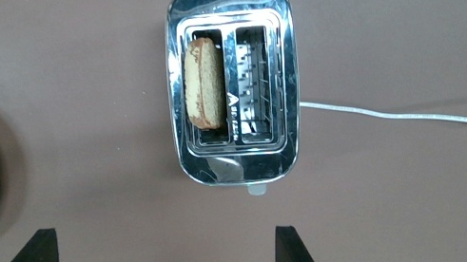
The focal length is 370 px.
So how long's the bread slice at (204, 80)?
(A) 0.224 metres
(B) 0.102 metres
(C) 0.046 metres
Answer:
(B) 0.102 metres
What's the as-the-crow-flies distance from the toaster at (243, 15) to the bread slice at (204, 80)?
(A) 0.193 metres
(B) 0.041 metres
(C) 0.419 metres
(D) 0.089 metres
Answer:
(D) 0.089 metres
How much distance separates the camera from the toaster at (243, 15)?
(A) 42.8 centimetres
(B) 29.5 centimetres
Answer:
(A) 42.8 centimetres
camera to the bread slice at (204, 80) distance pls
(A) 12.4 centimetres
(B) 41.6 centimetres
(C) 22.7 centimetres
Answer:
(B) 41.6 centimetres
